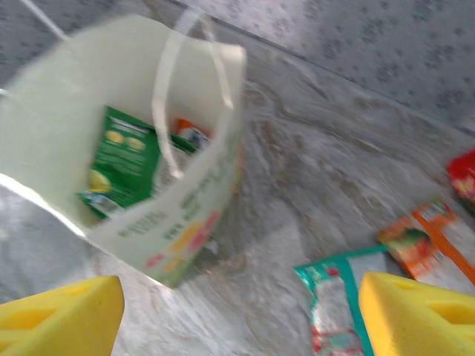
To slide the teal packet at 332,279 horizontally in the image until it touches the green packet at 128,173, which way does the teal packet at 332,279 move, left or right?
=> left
For someone looking through this camera's viewfinder, is the orange packet at 431,241 on their left or right?
=> right
If the picture were mirrored horizontally, on which side of the green packet at 128,173 would the teal packet at 332,279 show up, left or right?
=> left
Reading the image from its top edge downward, does the orange packet at 431,241 come before the green packet at 128,173?
=> no
